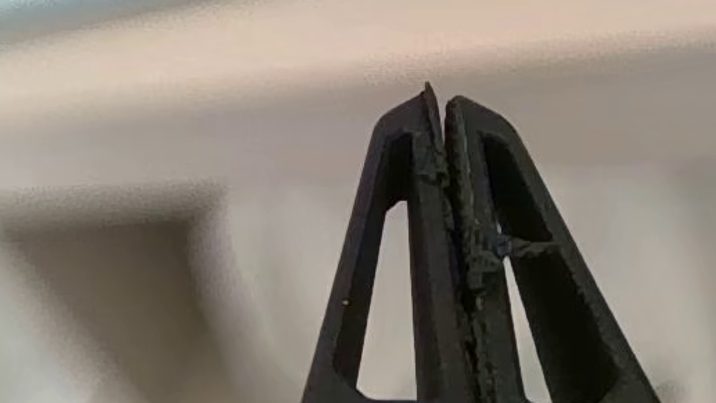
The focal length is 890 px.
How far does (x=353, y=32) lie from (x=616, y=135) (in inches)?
6.83

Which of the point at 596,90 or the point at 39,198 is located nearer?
the point at 596,90

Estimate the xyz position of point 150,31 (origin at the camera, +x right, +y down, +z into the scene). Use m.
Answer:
(-0.150, -0.124, 0.654)

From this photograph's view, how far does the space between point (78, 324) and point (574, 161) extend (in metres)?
0.57

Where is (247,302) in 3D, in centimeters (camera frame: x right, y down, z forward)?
(-10.6, 9.7, 88.0)

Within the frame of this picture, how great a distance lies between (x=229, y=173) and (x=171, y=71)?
7.9cm

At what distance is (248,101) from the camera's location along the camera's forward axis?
1.843 feet

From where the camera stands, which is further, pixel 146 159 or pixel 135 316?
pixel 135 316

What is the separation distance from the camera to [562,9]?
1.686 ft

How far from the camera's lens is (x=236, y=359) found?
1.07 meters

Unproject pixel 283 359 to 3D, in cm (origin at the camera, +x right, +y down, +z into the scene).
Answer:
(-7.5, 16.0, 92.9)

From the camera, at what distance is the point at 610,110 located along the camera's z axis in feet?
1.67

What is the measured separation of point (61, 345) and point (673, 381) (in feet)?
1.88

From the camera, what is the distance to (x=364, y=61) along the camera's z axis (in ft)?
1.77

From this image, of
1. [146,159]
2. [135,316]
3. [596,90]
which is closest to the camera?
[596,90]

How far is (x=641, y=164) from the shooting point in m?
0.53

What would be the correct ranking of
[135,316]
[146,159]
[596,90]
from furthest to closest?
[135,316]
[146,159]
[596,90]

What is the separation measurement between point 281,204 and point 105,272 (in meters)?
0.27

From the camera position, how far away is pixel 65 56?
2.206 feet

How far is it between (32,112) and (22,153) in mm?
39

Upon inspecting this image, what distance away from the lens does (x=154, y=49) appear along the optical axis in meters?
0.64

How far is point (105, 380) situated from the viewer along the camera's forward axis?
0.95 metres
